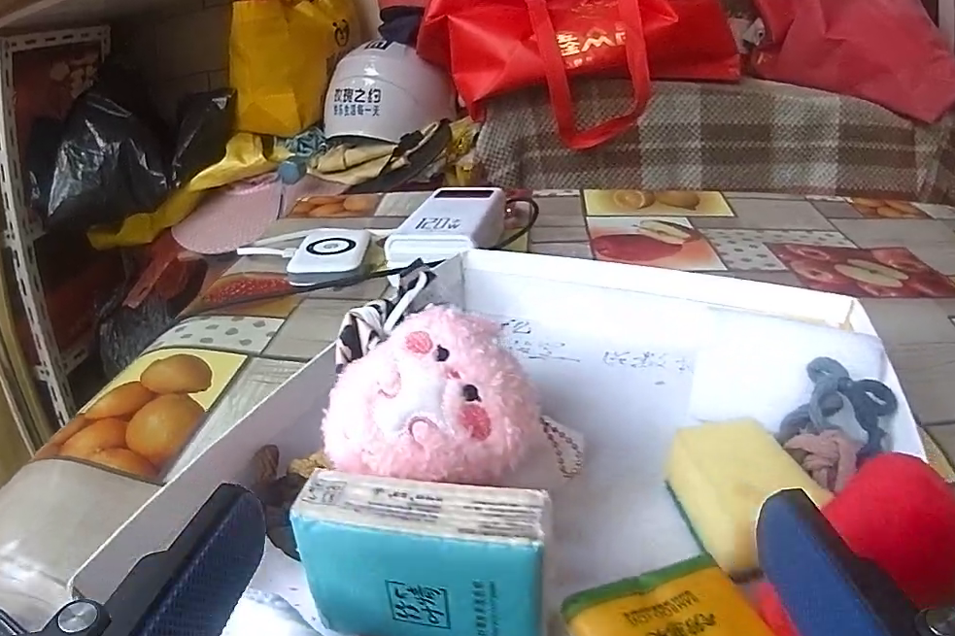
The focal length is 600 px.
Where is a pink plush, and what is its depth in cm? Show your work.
Pixel: (420, 407)
Endpoints: (334, 384), (538, 402)
Span in the image = √((538 − 334)² + (402 − 384)²) = 205 px
Real span ≈ 6.9 cm
Distance from the camera = focal length × real span / span in the image = 600 × 6.9 / 205 = 20.2 cm
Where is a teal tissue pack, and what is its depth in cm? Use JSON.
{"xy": [425, 572], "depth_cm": 15.2}
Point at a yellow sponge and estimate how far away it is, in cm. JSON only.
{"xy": [721, 475], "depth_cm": 19.7}
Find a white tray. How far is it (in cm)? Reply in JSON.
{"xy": [614, 281], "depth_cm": 34.5}
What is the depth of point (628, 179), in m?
0.765
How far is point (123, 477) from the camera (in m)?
0.236
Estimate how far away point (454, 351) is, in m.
0.196
